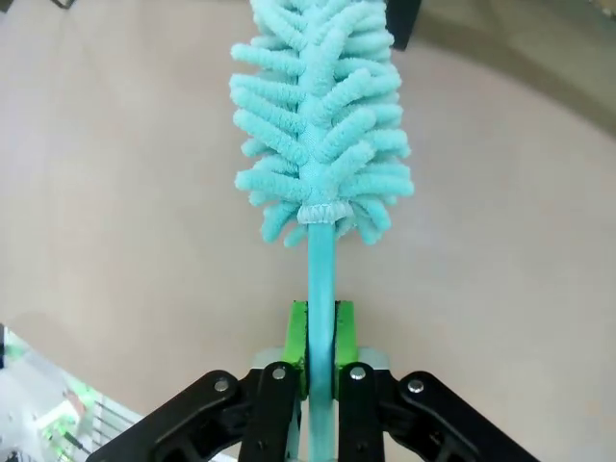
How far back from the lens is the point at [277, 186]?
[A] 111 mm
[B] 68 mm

A

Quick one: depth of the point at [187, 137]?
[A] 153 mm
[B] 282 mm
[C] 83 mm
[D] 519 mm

B

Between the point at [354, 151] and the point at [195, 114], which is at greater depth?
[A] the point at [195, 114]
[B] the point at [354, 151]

A

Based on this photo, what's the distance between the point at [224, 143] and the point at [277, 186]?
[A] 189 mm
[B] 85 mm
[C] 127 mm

A

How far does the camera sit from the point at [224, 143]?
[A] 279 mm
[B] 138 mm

A

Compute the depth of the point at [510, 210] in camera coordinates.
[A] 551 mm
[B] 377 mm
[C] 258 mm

C

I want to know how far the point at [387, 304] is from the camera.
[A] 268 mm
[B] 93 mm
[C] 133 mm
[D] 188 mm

A

